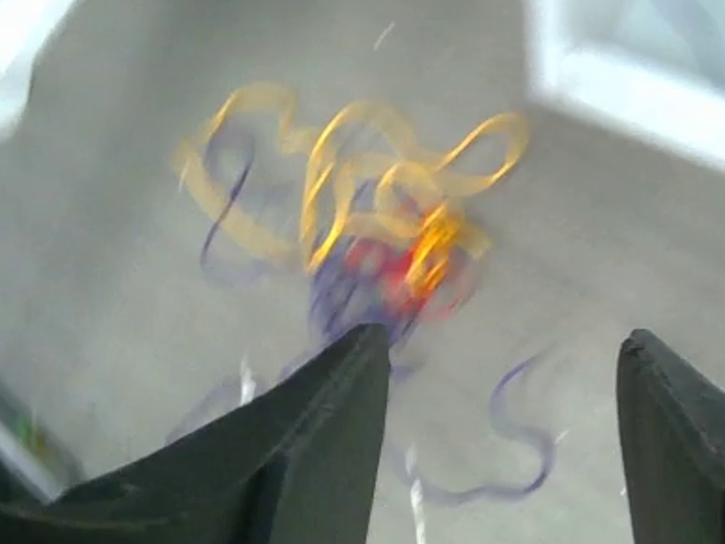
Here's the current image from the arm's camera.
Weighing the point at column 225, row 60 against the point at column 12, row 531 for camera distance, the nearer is the point at column 12, row 531.
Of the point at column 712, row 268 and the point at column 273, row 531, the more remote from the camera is the point at column 712, row 268.
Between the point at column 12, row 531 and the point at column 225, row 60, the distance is 43.0 cm.
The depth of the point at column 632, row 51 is 32.8 cm.
